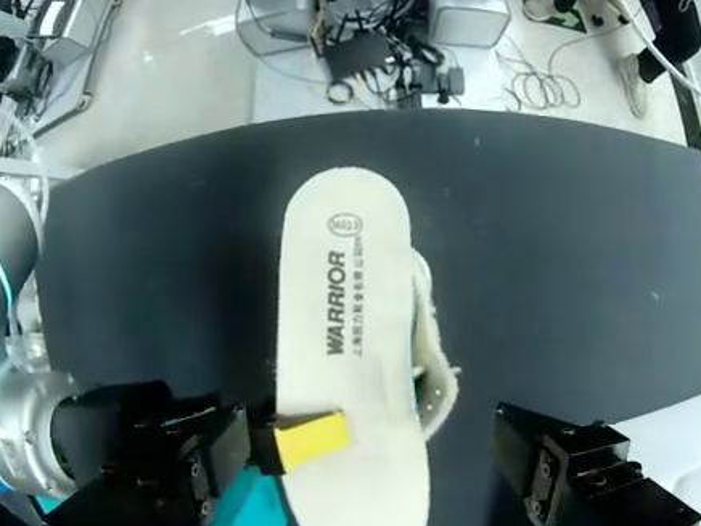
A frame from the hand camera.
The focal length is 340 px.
Input: camera to point column 214, row 116 distance pls
Report lengths in m. Return JSON.
Output: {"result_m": 1.086}
Input: Is it point column 145, row 190 or point column 507, row 68 that's closer to the camera? Return JSON.
Output: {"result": "point column 145, row 190"}
Input: How far away from the viewer does point column 90, row 250 sit? Report lengths in m. Return JSON.
Output: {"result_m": 0.373}
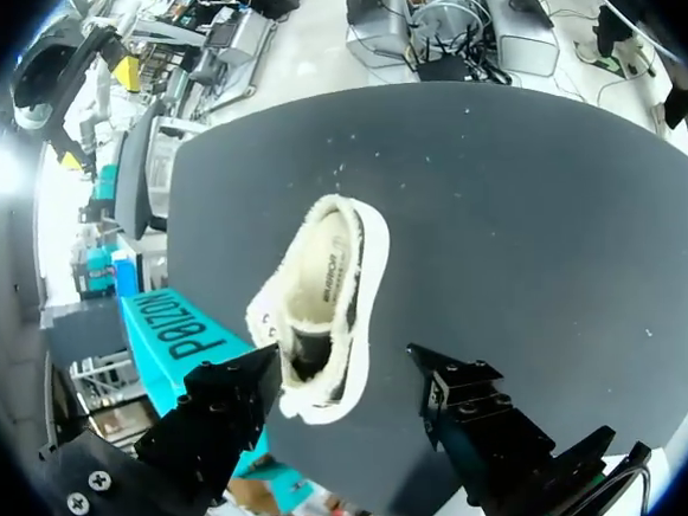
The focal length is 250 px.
Input: camera to point column 135, row 237 distance pls
Report lengths in m. Return JSON.
Output: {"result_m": 0.893}
Input: Is it point column 399, row 380 or point column 353, row 411 that's closer to the camera? Return JSON.
Output: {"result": "point column 399, row 380"}
Input: How far away from the viewer does point column 240, row 309 sit? Report lengths in m. Return JSON.
Output: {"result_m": 0.383}
